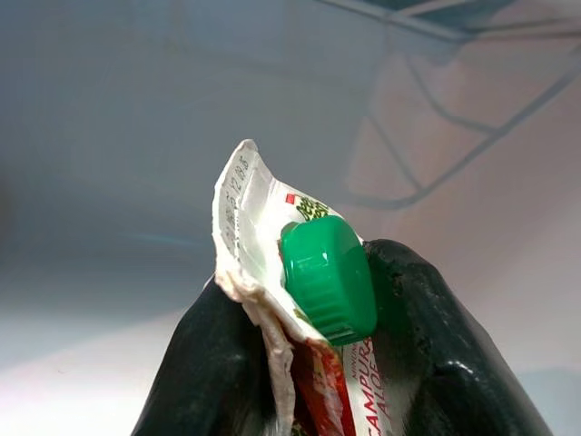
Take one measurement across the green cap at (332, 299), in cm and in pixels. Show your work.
Real size ≈ 2.7 cm
Edges: (313, 220), (343, 344)
Size in the image = √((343 − 313)² + (344 − 220)²) = 128 px
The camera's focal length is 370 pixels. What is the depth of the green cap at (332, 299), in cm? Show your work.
Depth = focal length × real size ÷ size in the image = 370 × 2.7 ÷ 128 = 7.8 cm
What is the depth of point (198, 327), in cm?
6.2
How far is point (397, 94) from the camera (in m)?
0.240
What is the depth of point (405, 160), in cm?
25.4
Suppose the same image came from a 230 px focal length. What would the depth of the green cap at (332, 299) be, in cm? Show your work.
Depth = focal length × real size ÷ size in the image = 230 × 2.7 ÷ 128 = 4.9 cm
